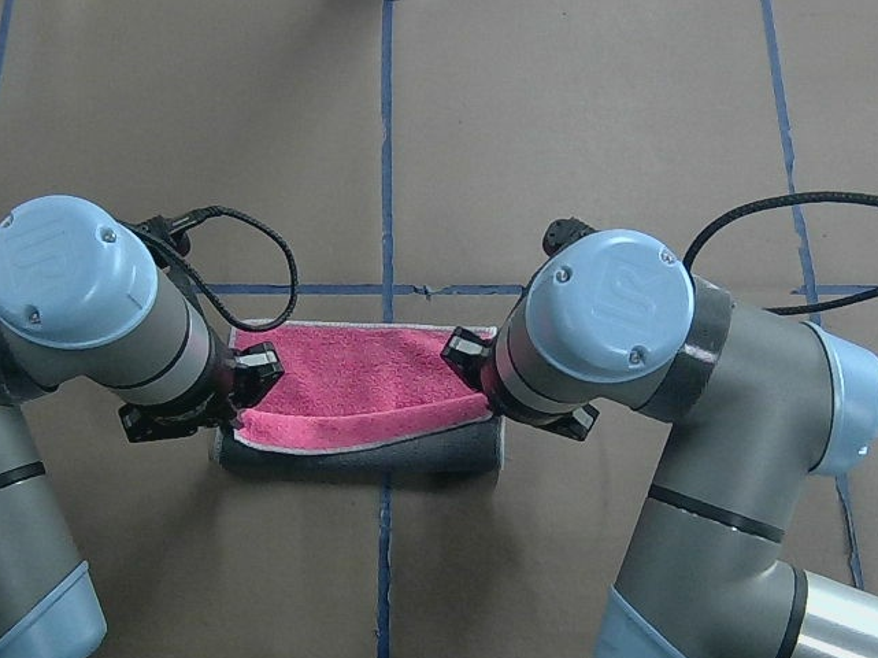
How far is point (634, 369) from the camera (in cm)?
48.1
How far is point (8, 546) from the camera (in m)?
0.499
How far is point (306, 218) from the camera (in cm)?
92.8
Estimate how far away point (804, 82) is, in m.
0.983
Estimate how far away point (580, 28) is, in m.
1.012
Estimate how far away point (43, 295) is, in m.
0.468
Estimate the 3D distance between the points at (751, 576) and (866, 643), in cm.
6.4
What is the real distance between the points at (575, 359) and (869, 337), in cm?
52.9
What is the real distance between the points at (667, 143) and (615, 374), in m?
0.551
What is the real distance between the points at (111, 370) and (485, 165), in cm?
52.5
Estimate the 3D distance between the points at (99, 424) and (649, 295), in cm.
55.1
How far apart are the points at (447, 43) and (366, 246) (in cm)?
25.1
